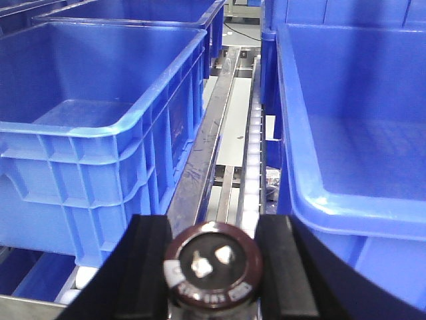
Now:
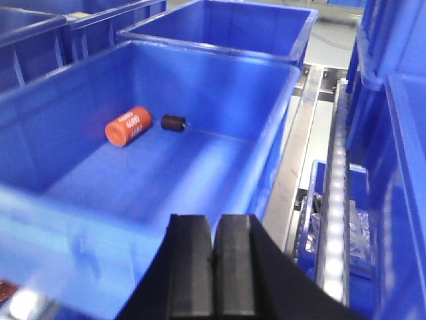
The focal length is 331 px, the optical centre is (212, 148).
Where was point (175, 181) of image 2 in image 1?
hidden
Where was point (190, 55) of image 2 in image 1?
[106, 29]
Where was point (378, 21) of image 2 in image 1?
out of view
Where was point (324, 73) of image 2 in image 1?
[242, 51]
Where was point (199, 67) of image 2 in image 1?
[117, 40]
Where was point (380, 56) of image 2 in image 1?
[271, 13]
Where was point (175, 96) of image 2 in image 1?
[99, 72]
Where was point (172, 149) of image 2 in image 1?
[102, 119]
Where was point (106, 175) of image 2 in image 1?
hidden
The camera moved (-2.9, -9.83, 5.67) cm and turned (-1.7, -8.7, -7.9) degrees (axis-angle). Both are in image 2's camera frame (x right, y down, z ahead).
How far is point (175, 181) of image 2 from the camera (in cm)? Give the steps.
Same point in image 1: hidden, so can't triangulate
Depth ≈ 52.6 cm
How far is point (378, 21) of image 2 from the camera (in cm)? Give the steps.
Same point in image 1: out of view, so can't triangulate
Depth ≈ 60.2 cm
